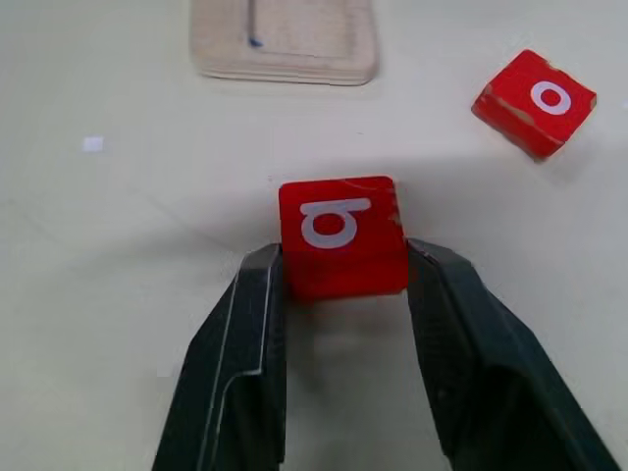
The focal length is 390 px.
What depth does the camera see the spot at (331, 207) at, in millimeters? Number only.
104

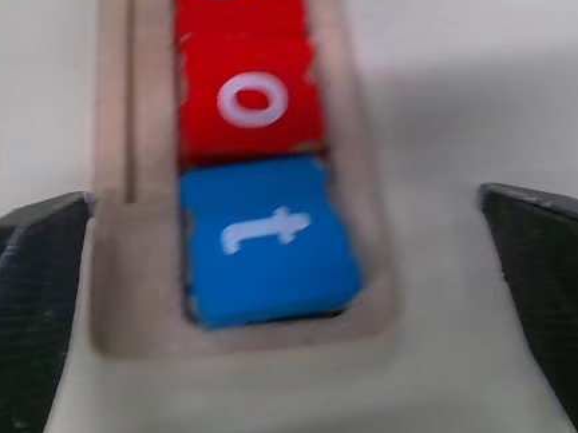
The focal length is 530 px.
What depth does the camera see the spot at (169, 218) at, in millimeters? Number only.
113

